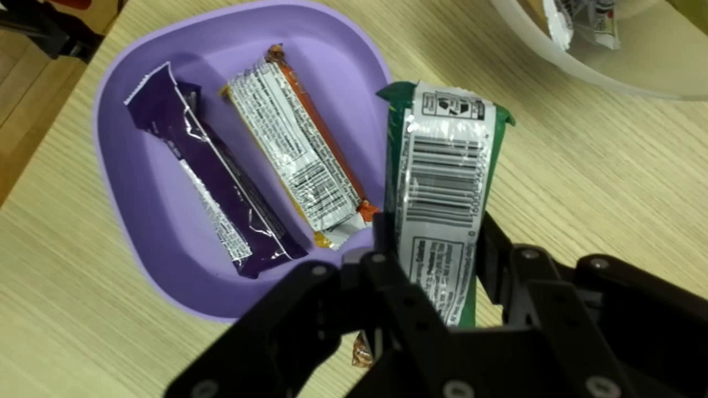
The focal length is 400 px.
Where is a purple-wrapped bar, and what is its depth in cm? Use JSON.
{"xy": [259, 244], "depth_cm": 25.2}
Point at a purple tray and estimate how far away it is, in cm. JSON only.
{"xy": [212, 45], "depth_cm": 24.6}
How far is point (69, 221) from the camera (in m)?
0.285
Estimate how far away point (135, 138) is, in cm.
26.1
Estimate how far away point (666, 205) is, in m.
0.261
